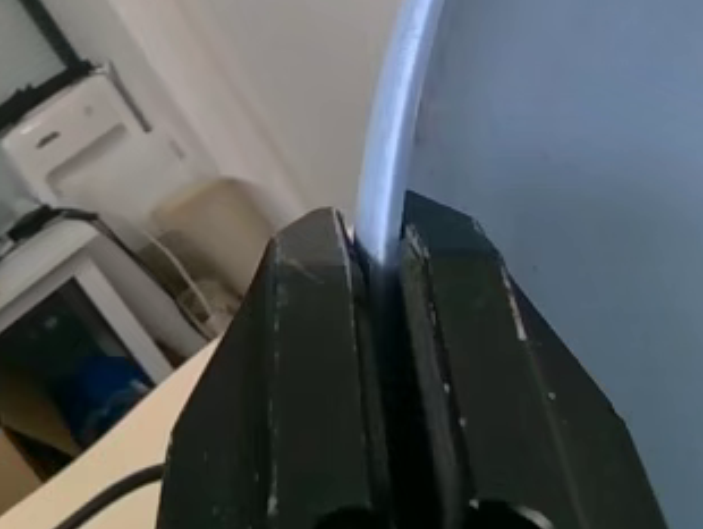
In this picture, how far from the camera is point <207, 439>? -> Roughly 6.7 cm.
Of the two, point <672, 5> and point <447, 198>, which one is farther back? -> Point <672, 5>, I'd say.
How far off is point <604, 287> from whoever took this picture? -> I'd estimate 12.8 cm.
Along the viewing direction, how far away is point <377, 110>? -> 8.5 cm from the camera.
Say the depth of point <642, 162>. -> 13.1 cm.
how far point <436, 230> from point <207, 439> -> About 2.8 cm.
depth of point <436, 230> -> Maybe 8.2 cm.
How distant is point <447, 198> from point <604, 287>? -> Around 3.0 cm, point to point.
